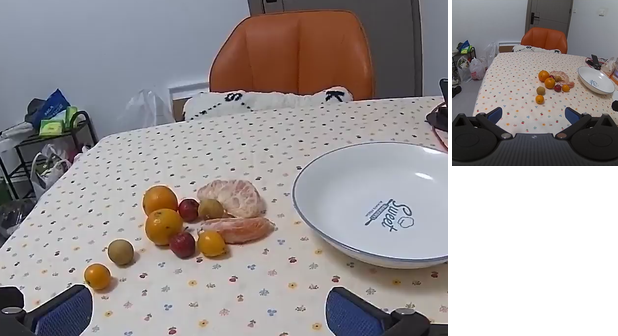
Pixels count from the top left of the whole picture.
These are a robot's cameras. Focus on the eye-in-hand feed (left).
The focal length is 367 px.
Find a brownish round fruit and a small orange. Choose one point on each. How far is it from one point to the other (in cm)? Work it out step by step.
Brownish round fruit: pixel (121, 251), depth ≈ 35.7 cm
Small orange: pixel (97, 276), depth ≈ 33.0 cm
Offset in the image plane ≈ 2.7 cm
Depth offset = 35.7 - 33.0 = 2.7 cm
Straight-line distance = √(offset in the image plane² + depth offset²) = √(2.7² + 2.7²) = 3.8 cm
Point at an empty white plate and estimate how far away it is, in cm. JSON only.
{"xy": [339, 181], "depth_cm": 38.6}
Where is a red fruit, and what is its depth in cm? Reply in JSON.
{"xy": [182, 244], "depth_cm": 35.1}
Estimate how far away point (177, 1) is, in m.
1.658
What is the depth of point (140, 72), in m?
1.887
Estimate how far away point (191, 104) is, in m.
1.016
